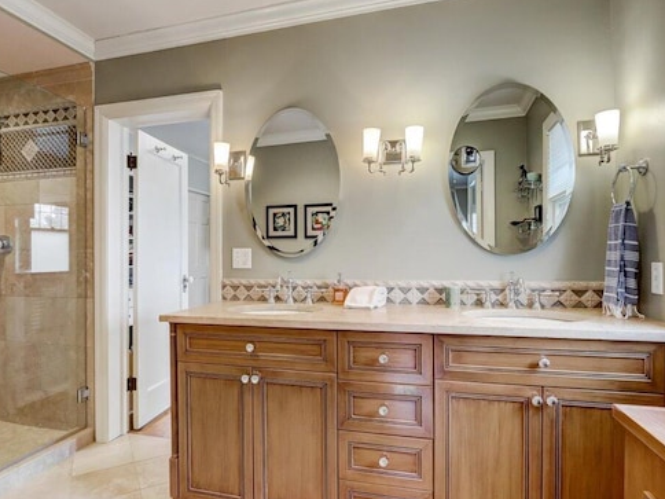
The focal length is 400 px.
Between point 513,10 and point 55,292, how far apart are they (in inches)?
125

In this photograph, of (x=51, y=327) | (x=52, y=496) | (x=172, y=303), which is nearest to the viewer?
(x=52, y=496)

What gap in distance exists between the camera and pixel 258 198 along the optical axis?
236cm

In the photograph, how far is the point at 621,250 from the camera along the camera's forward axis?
66.6 inches

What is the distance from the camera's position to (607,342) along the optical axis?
1.42 meters

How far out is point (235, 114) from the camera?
7.92ft

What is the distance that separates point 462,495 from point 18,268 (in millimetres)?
2871

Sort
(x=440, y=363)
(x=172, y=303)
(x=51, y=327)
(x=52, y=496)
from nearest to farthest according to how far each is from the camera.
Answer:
(x=440, y=363)
(x=52, y=496)
(x=51, y=327)
(x=172, y=303)

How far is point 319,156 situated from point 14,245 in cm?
207

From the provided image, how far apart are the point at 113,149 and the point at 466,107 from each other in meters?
2.20

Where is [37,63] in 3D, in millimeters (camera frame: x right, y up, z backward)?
(-1957, 1229, -2607)

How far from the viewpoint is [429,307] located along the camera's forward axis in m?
2.04

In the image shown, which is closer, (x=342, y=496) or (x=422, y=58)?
(x=342, y=496)

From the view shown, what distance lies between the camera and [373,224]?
2.20 meters

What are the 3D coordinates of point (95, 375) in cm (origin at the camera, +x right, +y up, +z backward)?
(-157, -83, -258)

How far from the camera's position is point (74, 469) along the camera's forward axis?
2.25m

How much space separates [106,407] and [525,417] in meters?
2.47

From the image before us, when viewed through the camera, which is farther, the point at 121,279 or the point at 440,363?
the point at 121,279

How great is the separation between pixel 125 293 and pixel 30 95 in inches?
55.8

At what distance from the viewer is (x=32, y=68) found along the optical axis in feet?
8.70

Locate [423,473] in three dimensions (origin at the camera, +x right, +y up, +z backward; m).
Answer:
(0.35, -0.86, -1.55)

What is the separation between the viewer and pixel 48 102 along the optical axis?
8.47 feet
